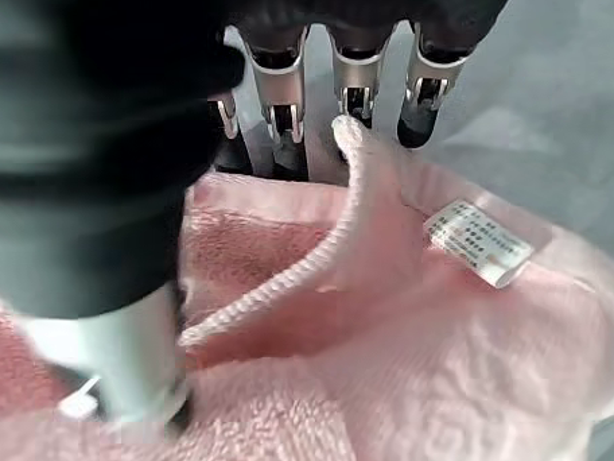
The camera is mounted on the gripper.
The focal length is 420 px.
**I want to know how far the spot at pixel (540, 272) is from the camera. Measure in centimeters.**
Approx. 15.5 centimeters

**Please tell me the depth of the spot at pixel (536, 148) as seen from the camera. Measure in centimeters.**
Approx. 22.7 centimeters

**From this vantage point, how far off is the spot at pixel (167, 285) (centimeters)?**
Approx. 7.3 centimeters

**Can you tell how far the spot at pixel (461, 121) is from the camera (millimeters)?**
Approx. 200 millimeters

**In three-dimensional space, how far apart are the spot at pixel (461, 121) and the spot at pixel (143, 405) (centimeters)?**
Approx. 17.7 centimeters

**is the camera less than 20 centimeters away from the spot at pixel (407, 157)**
Yes

